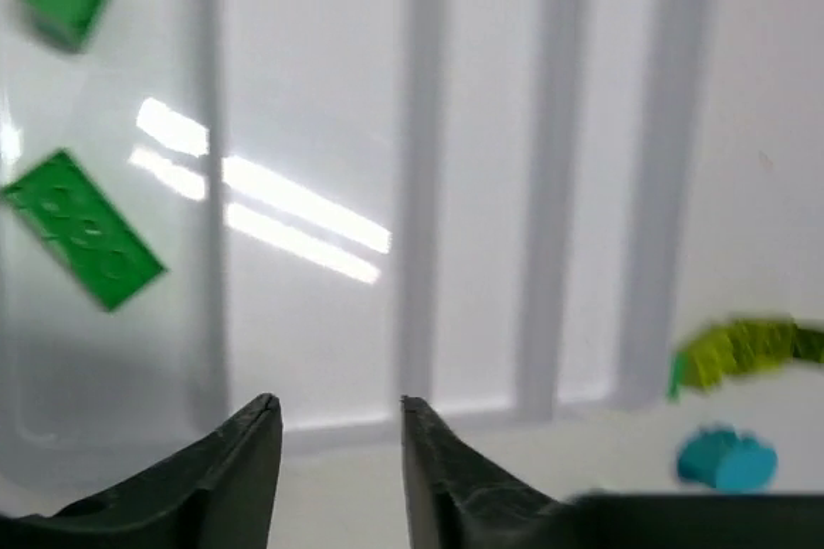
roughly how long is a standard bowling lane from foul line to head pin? about 18 metres (60 feet)
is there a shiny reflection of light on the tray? yes, there are bright white streaks on it.
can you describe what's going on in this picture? a dark two-fingered gripper is reaching in from the bottom edge over a pale tray with raised ridges and dividers. there are green toy bricks on the left side, and a yellow-green segmented toy and a blue-teal object on the light surface to the right. bright streaks of light are reflecting off the tray.
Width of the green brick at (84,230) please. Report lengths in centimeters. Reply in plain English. The physical width of the green brick at (84,230) comes out to 3.1 cm.
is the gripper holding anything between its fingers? no, the gap between the fingers is empty.
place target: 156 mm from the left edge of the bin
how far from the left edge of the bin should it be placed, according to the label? 156 mm
